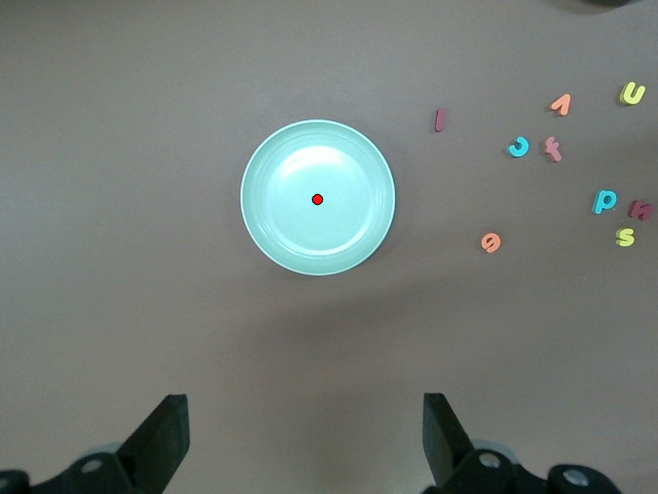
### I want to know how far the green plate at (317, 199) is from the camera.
52.5 cm

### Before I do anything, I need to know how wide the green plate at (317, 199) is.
19.7 cm

